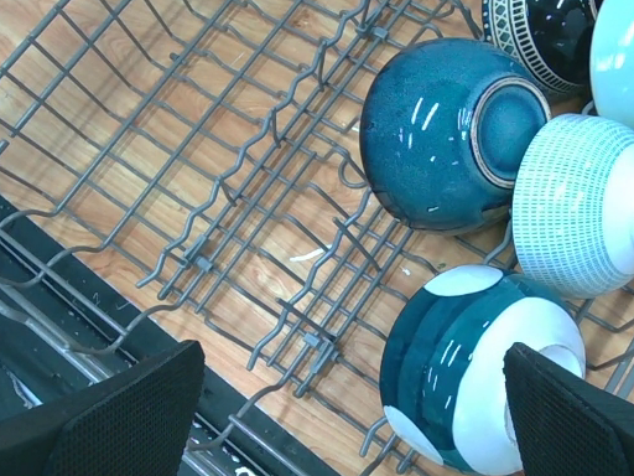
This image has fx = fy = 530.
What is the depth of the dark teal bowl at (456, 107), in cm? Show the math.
True span ≈ 11.1 cm
Edge pixels: (406, 223), (485, 43)
Span in pixels = √((485 − 406)² + (223 − 43)²) = 197 px
Distance from the camera = focal length × true span / span in pixels = 530 × 11.1 / 197 = 29.9 cm
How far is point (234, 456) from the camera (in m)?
0.362
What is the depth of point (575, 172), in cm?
27.3
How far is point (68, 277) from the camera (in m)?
0.420
